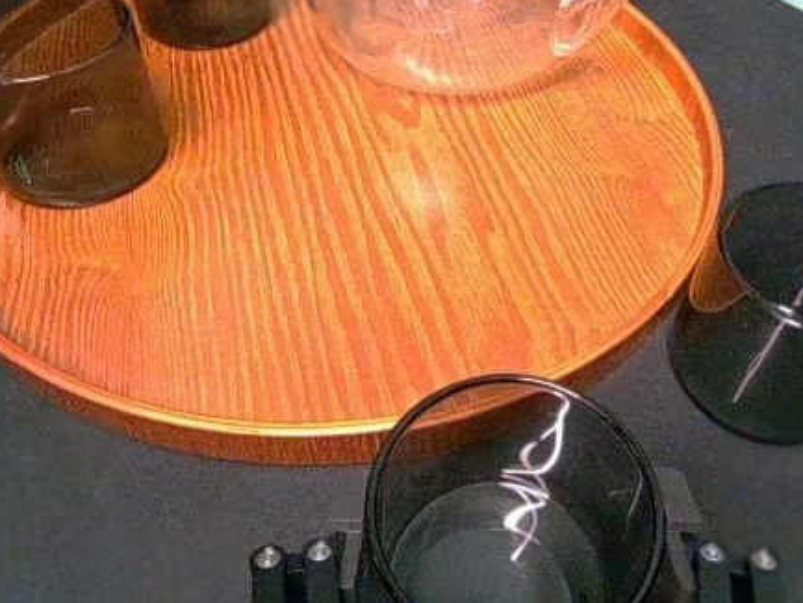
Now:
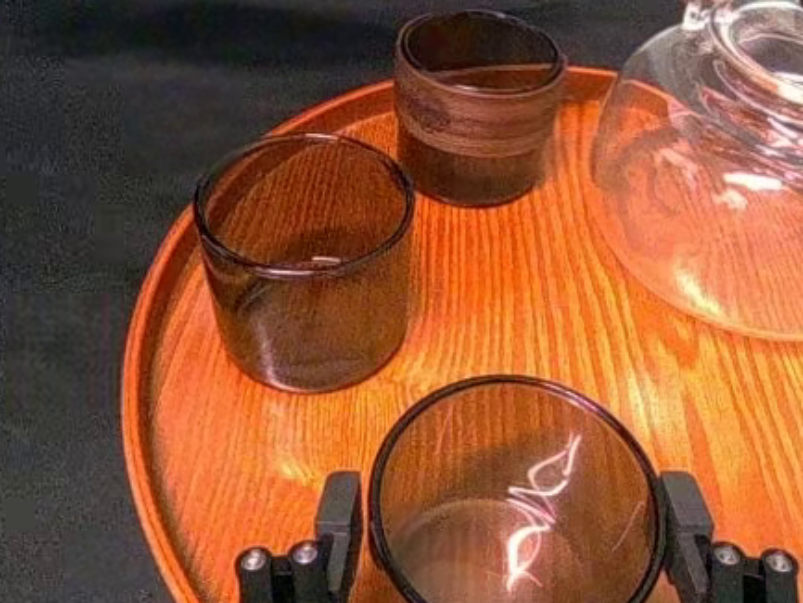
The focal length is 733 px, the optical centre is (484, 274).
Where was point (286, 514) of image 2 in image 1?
[86, 287]
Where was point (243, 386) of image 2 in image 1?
[27, 212]
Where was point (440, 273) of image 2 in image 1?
[192, 101]
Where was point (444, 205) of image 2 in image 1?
[189, 50]
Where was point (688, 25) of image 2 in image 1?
out of view
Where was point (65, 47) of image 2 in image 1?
out of view
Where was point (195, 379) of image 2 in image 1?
out of view
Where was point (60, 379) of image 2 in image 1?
out of view
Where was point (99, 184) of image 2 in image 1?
out of view
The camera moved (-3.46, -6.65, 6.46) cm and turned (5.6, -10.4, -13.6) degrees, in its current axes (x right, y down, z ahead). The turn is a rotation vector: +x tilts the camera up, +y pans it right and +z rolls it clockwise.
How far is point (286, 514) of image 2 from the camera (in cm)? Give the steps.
Match in image 1: (86, 287)
Lens distortion: small
With the camera's turn undone = (86, 287) rotated by (-5.6, 10.4, 13.6) degrees = (242, 283)
Parallax in y = 283 − 514 = -231 px
Pixels from centre = 283 − 274 = 9 px
Depth = (focal length × move down − pixels from centre × move ahead) ÷ parallax = (733 × (-6.65) − 9 × 6.46) ÷ (-231) = (-4874.45 − 58.14) ÷ (-231) = -4932.59 ÷ (-231) = 21.4 cm
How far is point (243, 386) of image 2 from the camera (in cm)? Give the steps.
Match in image 1: (27, 212)
Lens distortion: small
With the camera's turn undone = (27, 212) rotated by (-5.6, 10.4, 13.6) degrees = (213, 205)
Parallax in y = 205 − 386 = -181 px
Pixels from centre = 205 − 274 = -69 px
Depth = (focal length × move down − pixels from centre × move ahead) ÷ parallax = (733 × (-6.65) − (-69) × 6.46) ÷ (-181) = (-4874.45 − (-445.74)) ÷ (-181) = -4428.71 ÷ (-181) = 24.5 cm
